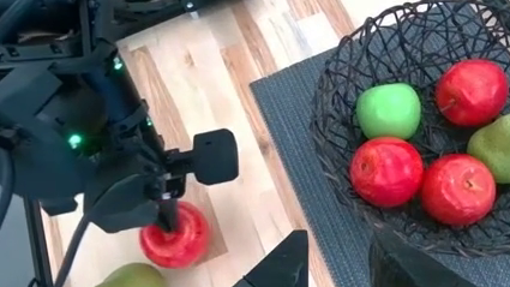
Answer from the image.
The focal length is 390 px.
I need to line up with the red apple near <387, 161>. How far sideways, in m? 0.08 m right or so.
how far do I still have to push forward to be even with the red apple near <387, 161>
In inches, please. 12 in forward.
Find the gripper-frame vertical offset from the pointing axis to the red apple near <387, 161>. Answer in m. It's 0.08 m down.
